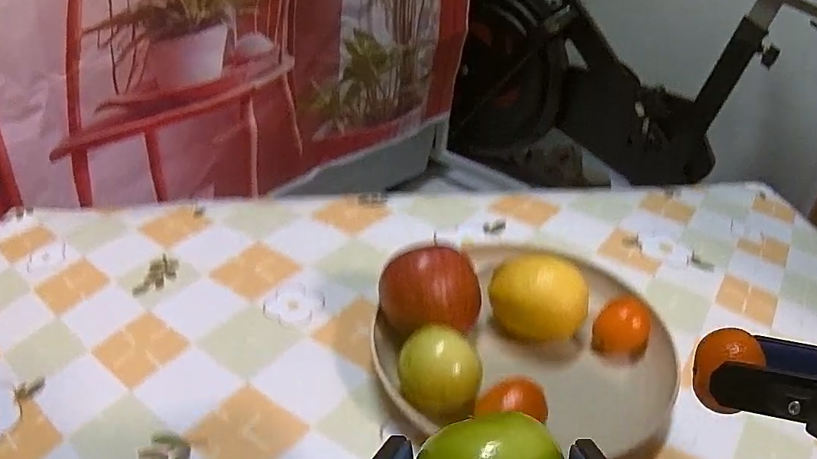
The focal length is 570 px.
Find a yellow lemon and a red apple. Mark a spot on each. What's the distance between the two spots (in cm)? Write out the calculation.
Yellow lemon: at (539, 293), depth ≈ 35.6 cm
Red apple: at (429, 283), depth ≈ 33.0 cm
Offset in the image plane ≈ 6.6 cm
Depth offset = 35.6 − 33.0 = 2.6 cm
Straight-line distance = √(offset in the image plane² + depth offset²) = √(6.6² + 2.6²) = 7.1 cm
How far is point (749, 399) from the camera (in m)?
0.205
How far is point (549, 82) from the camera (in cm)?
130.5
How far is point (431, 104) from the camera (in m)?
1.310
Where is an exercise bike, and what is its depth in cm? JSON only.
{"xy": [518, 83], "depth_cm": 134.9}
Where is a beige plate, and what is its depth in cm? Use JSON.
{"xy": [615, 404], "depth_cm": 35.5}
